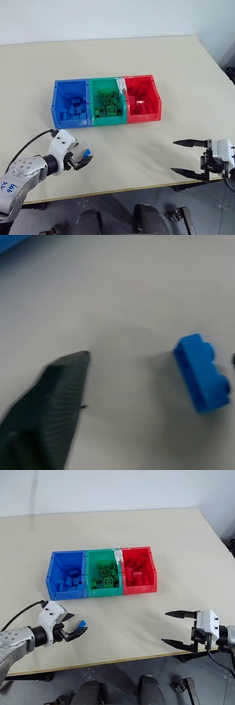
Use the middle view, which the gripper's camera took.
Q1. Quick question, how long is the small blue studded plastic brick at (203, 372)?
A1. about 1.3 inches

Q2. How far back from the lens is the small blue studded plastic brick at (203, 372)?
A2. about 3.7 inches

